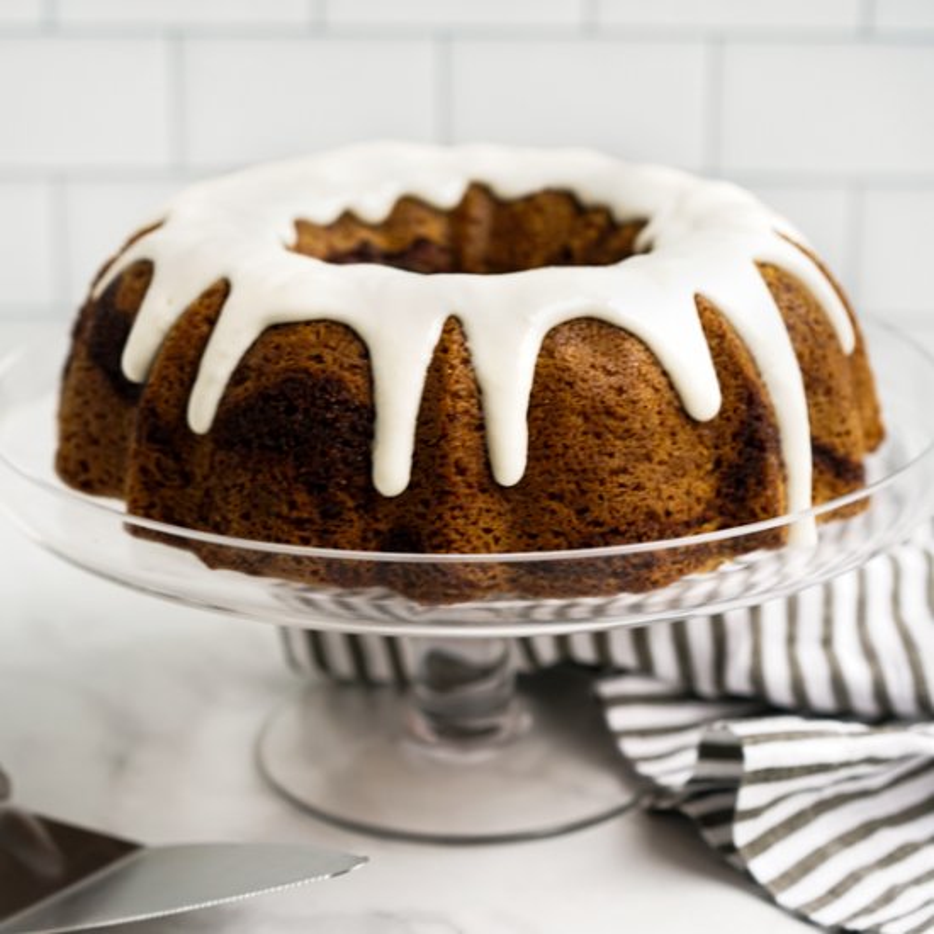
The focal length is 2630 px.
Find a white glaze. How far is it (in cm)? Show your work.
Pixel: (484, 306)
Edge pixels: (112, 265), (841, 306)
Apparent span = sqrt((841 - 112)**2 + (306 - 265)**2) = 730 px
Real span ~ 21.9 cm
Depth = focal length * real span / apparent span = 2630 * 21.9 / 730 = 78.9 cm
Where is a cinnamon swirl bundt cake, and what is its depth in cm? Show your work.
Pixel: (466, 367)
Edge pixels: (72, 360), (866, 367)
Apparent span = sqrt((866 - 72)**2 + (367 - 360)**2) = 794 px
Real span ~ 23.6 cm
Depth = focal length * real span / apparent span = 2630 * 23.6 / 794 = 78.2 cm
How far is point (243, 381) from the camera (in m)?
0.773
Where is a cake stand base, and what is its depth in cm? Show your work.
Pixel: (447, 783)
Edge pixels: (257, 753), (634, 780)
Apparent span = sqrt((634 - 257)**2 + (780 - 753)**2) = 378 px
Real span ~ 12.3 cm
Depth = focal length * real span / apparent span = 2630 * 12.3 / 378 = 85.6 cm
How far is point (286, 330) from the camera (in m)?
0.772
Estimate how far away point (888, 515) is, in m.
0.785
